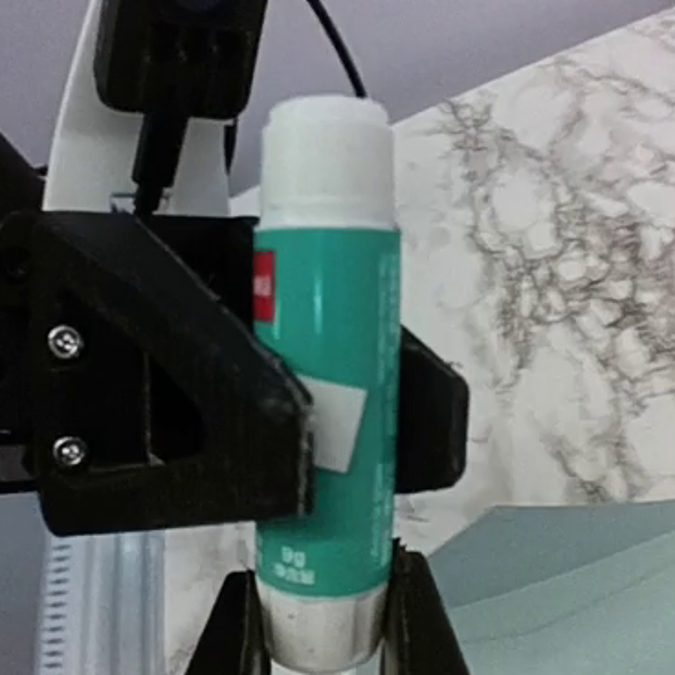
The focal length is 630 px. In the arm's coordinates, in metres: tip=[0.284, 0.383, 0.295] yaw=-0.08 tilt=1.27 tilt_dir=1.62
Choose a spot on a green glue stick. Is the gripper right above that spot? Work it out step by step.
Green glue stick: at (325, 239)
Spot straight below the gripper: (303, 597)
Gap right in the picture ≈ 0.023 m
Gap up in the picture ≈ 0.028 m
Picture right, in the arm's axes = (cos(yaw), sin(yaw)) = (cos(-0.08), sin(-0.08)) = (0.997, -0.080)
Picture up, in the arm's axes = (-sin(yaw), cos(yaw)) = (0.080, 0.997)
Move = gap right × picture right + gap up × picture up = 0.023 × (0.997, -0.080) + 0.028 × (0.080, 0.997) = (0.025, 0.026) m
Target = tip + move = (0.284, 0.383) + (0.025, 0.026) = (0.309, 0.409) m
Length of the move = √(0.025² + 0.026²) = 0.036 m
Lined up (within 0.02 m)? 0.036 ≥ 0.02, so no
